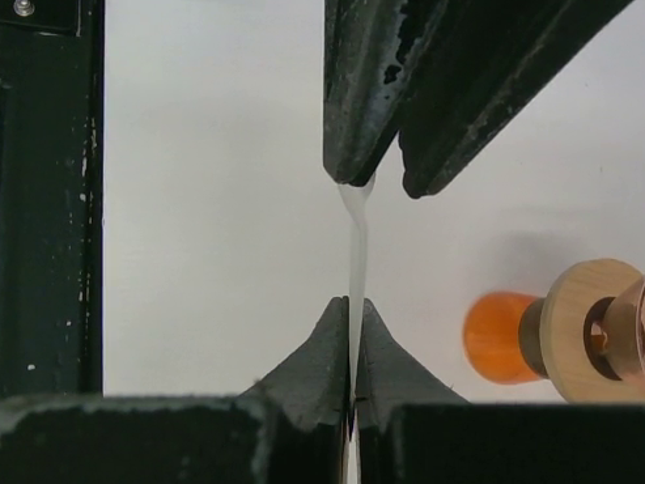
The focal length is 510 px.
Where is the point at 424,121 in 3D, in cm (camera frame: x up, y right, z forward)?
(1.8, 1.6, 7.7)

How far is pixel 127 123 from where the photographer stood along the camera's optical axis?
427mm

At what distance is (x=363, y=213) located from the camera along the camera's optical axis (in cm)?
47.2

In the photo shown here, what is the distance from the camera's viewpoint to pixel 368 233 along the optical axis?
472 millimetres

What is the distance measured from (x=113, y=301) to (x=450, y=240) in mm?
306

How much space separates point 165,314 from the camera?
1.346 feet

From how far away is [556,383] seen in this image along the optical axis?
350mm

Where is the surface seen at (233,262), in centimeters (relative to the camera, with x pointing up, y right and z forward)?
(-1.7, -7.4, 43.2)

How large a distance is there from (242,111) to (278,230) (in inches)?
4.34

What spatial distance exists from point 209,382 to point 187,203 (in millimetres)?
146

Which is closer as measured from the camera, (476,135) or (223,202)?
(476,135)

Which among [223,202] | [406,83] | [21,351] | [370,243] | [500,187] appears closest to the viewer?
[406,83]

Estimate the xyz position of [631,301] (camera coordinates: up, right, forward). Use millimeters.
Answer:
(-38, 197, 311)

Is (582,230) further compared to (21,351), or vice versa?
(582,230)

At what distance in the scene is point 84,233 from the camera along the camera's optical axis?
40.4 cm

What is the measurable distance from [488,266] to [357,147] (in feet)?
1.505

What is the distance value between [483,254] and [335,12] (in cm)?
46.3

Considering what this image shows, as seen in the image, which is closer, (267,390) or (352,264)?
(267,390)

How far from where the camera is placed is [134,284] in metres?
0.408

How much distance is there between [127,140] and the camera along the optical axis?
42.5cm

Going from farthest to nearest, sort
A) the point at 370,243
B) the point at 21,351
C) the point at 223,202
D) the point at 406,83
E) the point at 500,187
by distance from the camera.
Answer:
1. the point at 500,187
2. the point at 370,243
3. the point at 223,202
4. the point at 21,351
5. the point at 406,83

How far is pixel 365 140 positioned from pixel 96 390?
1.250 feet

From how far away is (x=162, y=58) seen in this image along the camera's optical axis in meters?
0.445
